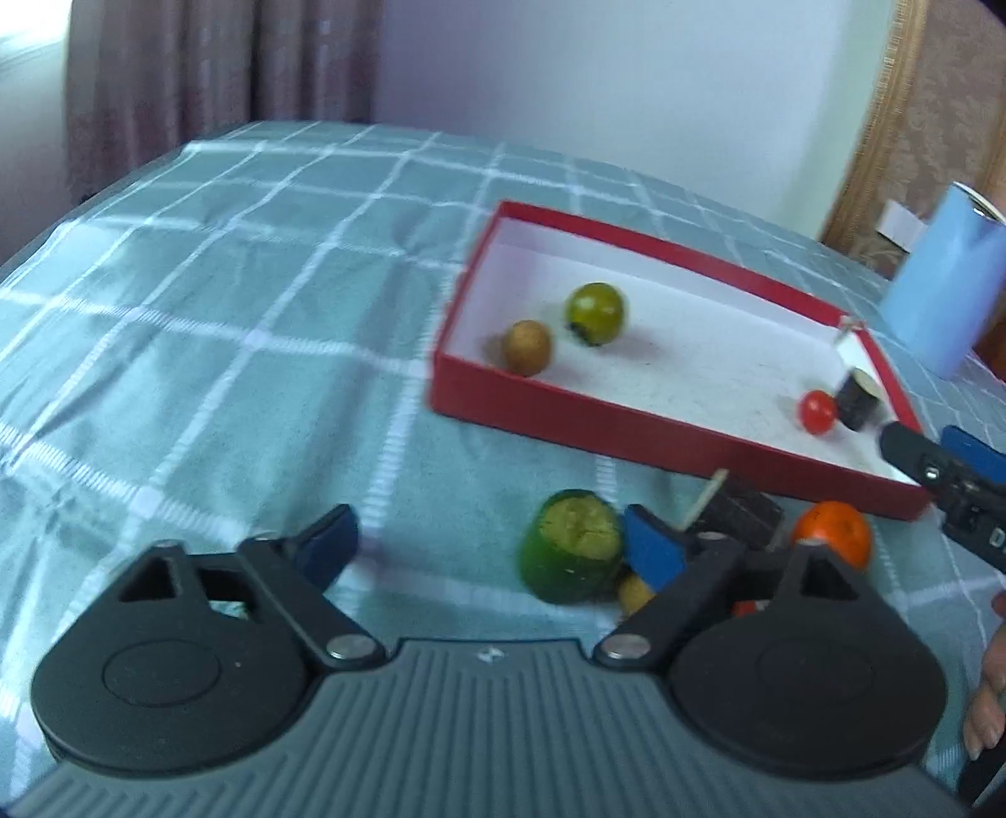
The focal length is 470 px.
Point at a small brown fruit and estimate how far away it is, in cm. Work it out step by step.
Position in the image: (527, 348)
Opposite edges: (500, 348), (553, 348)
Apparent size = 553 − 500 = 53 px
Physical size ≈ 2.6 cm
Distance from the camera = focal length × physical size ÷ apparent size = 470 × 2.6 ÷ 53 = 23.1 cm
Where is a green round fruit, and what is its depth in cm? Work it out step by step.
Position in the image: (596, 313)
Opposite edges: (594, 282), (594, 346)
Apparent size = 346 − 282 = 64 px
Physical size ≈ 3.5 cm
Distance from the camera = focal length × physical size ÷ apparent size = 470 × 3.5 ÷ 64 = 25.7 cm
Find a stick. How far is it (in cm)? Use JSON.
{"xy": [739, 507], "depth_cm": 16.0}
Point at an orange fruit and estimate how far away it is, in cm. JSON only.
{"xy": [834, 532], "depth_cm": 16.2}
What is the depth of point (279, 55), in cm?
71.3
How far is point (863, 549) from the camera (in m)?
0.152
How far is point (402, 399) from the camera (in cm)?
21.1
